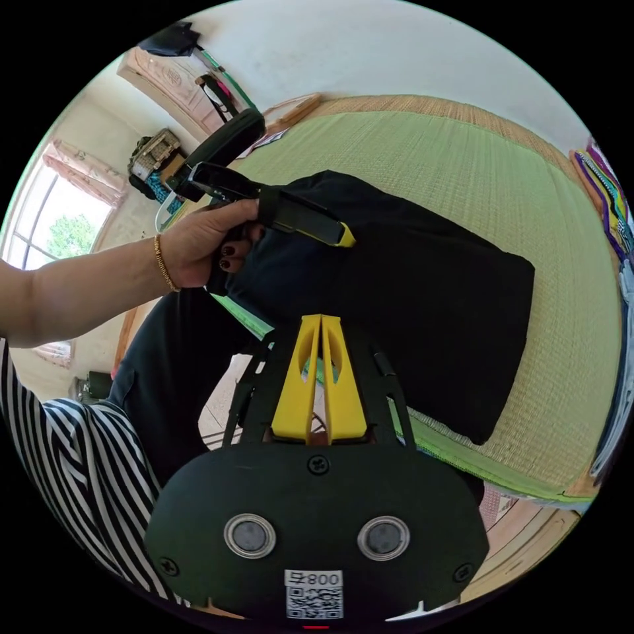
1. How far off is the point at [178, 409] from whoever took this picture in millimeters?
It's about 236 mm away.
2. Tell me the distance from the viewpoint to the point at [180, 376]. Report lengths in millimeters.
About 263 mm.
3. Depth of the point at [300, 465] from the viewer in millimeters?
About 44 mm from the camera.
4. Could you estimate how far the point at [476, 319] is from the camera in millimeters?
Around 143 mm.
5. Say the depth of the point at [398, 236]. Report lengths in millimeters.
I'd estimate 195 mm.
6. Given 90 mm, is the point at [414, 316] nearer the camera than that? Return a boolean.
false
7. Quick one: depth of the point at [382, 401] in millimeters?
I'd estimate 69 mm.
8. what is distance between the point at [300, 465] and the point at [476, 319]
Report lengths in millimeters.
Around 195 mm, point to point.
